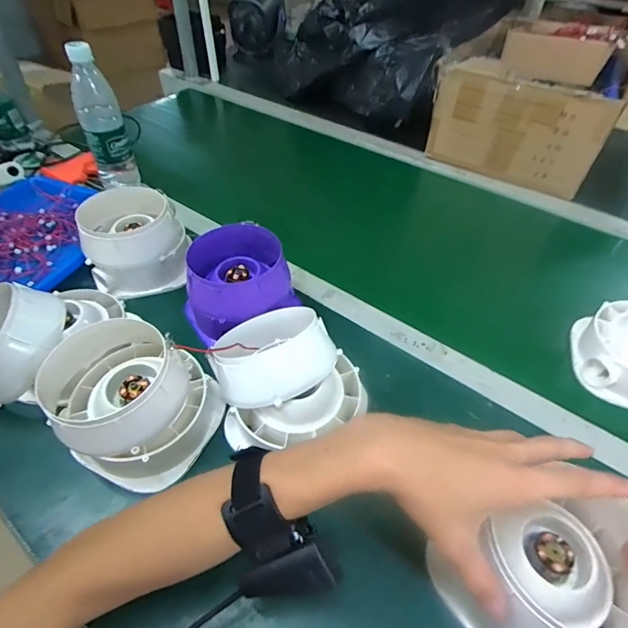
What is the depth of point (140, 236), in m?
0.542
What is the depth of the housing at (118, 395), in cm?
41.0
